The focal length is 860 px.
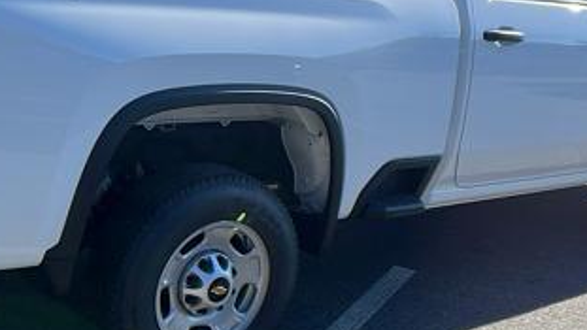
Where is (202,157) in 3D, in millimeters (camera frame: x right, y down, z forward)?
(-379, -31, 3567)

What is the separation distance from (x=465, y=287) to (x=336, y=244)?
83cm

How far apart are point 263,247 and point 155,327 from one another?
53 centimetres

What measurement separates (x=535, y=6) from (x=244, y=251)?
187cm

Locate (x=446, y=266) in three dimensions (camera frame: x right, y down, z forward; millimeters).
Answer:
(844, 564, 4910)

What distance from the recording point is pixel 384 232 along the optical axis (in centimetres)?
539

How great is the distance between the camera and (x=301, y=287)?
14.5 feet

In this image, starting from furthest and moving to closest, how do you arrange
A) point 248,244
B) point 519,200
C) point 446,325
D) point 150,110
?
point 519,200
point 446,325
point 248,244
point 150,110

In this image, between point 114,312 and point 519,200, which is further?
point 519,200

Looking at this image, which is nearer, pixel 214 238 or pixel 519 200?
pixel 214 238

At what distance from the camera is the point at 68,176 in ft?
8.71

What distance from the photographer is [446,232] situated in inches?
218

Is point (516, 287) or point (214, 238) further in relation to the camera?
point (516, 287)

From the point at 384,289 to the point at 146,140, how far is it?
177 cm

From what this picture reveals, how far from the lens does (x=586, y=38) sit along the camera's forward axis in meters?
4.32

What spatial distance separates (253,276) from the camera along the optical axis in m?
3.35

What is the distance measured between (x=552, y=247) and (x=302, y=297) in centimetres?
193

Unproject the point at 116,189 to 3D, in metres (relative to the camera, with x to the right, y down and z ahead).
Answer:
(-0.65, 0.09, 3.12)

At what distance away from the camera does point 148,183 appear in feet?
9.95

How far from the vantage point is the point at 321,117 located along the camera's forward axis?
3.27 metres

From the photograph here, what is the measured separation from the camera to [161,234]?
9.57 ft

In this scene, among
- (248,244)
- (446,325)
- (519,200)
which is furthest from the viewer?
(519,200)

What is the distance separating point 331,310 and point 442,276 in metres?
0.86
